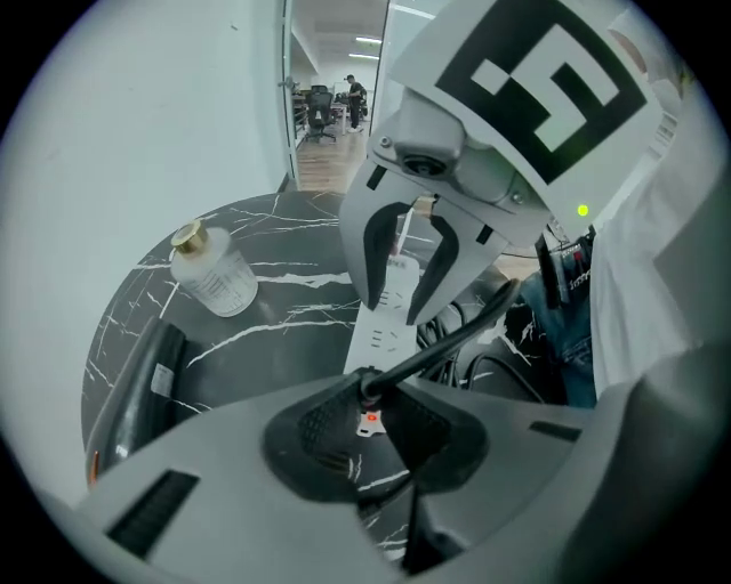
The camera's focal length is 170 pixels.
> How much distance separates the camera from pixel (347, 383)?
~9.9 cm
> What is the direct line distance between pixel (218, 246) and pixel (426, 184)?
~17.2 cm
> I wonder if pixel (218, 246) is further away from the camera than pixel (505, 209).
yes
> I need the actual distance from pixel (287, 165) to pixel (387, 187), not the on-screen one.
~227.1 cm
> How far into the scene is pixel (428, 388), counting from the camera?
~8.4 cm
